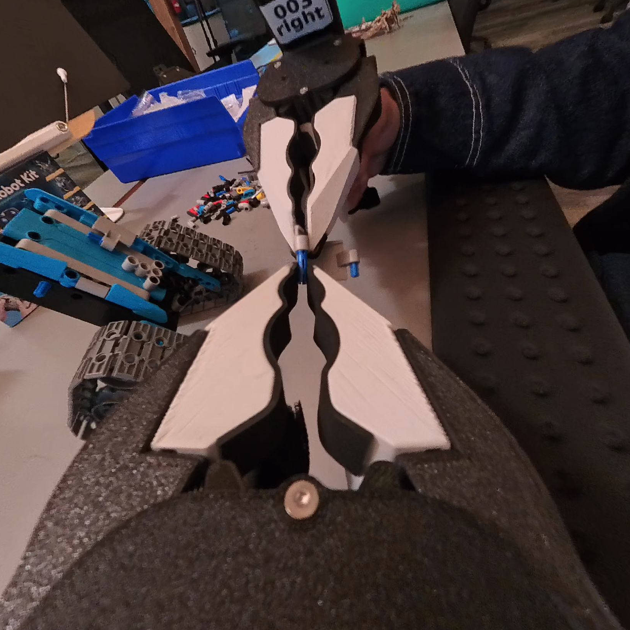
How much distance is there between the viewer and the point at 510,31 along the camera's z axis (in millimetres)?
2709

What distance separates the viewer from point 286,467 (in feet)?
0.583

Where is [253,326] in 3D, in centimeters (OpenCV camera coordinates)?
(-1.9, 0.3, 9.6)

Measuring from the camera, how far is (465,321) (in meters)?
0.202

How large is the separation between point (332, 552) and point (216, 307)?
0.886 ft

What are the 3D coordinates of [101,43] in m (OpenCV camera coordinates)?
(-0.799, -1.016, 1.078)

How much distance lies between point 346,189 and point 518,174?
19.8 centimetres

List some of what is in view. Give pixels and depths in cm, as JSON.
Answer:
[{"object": "black studded mat", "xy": [516, 329], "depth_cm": 18.9}, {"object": "table", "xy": [8, 389], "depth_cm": 29.1}, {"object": "blue peg", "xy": [355, 270], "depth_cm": 17.2}, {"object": "blue bin", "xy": [172, 137], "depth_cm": 50.0}, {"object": "grey connector", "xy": [299, 240], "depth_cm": 15.6}]

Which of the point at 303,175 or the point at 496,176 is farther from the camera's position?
the point at 496,176

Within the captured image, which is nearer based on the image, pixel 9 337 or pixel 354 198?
pixel 354 198

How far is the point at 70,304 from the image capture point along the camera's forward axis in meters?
0.181

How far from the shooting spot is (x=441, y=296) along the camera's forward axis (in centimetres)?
22.4

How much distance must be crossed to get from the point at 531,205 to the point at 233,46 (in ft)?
5.365

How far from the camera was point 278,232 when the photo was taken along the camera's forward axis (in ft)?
1.155

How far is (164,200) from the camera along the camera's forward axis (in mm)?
487

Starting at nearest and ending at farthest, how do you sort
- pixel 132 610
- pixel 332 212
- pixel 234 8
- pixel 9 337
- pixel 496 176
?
pixel 132 610 < pixel 332 212 < pixel 496 176 < pixel 9 337 < pixel 234 8

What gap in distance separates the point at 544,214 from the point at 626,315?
0.362ft

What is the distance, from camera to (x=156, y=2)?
305.5 centimetres
